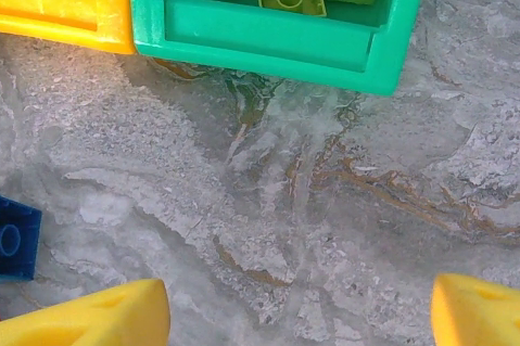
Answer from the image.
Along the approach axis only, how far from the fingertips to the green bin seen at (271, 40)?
Approximately 0.116m
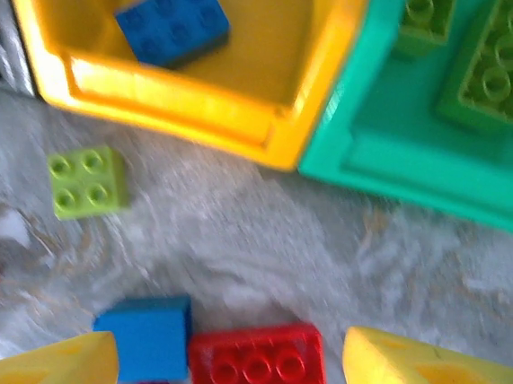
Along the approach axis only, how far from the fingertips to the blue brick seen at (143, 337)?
Approximately 0.049m
